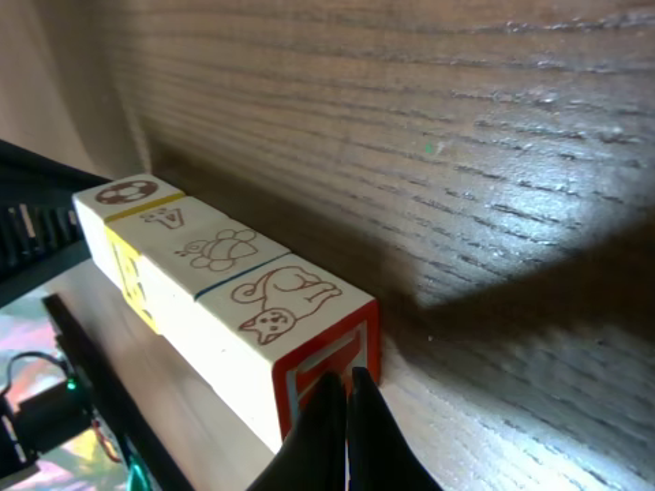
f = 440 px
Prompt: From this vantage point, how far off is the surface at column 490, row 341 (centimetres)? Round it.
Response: 8

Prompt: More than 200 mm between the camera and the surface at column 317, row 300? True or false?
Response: false

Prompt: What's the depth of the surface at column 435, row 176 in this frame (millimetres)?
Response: 72

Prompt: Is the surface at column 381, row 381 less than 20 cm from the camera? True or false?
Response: true

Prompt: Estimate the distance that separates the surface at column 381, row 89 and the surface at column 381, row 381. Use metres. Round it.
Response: 0.07

